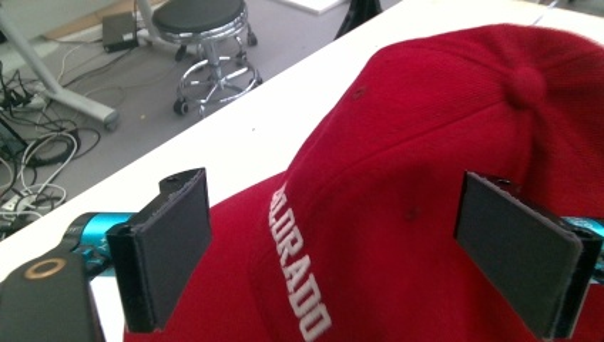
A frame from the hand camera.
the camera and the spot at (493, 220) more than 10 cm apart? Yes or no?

no

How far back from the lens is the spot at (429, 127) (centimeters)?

approximately 11.7 cm

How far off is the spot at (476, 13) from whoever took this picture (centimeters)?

approximately 45.9 cm

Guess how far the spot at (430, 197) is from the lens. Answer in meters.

approximately 0.101 m

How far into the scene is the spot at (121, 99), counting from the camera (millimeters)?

approximately 1411 mm

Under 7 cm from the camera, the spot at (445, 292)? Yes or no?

no

